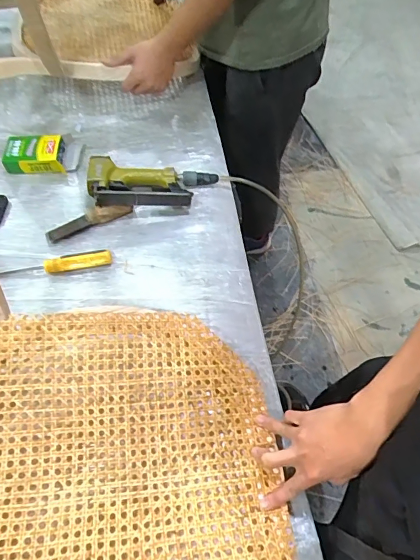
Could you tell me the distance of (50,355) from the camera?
0.551 m

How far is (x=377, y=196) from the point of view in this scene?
183.7 centimetres

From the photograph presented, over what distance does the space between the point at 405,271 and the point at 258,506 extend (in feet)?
4.450

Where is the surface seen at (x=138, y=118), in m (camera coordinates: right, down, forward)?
(-0.162, -0.363, 0.937)

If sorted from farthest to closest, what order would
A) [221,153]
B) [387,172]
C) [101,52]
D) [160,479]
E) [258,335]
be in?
1. [387,172]
2. [101,52]
3. [221,153]
4. [258,335]
5. [160,479]

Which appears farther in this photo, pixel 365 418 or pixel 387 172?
pixel 387 172

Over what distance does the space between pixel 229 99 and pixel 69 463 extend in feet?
2.818

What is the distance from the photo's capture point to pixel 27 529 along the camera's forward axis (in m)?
0.475

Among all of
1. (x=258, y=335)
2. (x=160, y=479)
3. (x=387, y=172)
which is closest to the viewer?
(x=160, y=479)

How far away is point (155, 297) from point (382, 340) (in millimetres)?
1075

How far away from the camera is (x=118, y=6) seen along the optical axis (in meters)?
1.039

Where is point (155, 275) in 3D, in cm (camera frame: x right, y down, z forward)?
(-9.7, -0.8, 73.9)

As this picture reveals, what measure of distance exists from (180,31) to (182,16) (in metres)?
0.038

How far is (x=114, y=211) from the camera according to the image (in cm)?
77.1

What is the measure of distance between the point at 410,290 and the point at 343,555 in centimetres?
129.4

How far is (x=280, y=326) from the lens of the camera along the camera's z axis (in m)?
1.524

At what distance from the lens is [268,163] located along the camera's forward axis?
114.3 centimetres

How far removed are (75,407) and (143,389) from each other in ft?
0.290

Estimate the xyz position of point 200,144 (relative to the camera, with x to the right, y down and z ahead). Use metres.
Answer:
(-0.020, -0.292, 0.898)

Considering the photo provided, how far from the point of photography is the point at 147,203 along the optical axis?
2.546ft

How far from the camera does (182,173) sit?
0.832 metres

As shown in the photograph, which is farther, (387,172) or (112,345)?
(387,172)
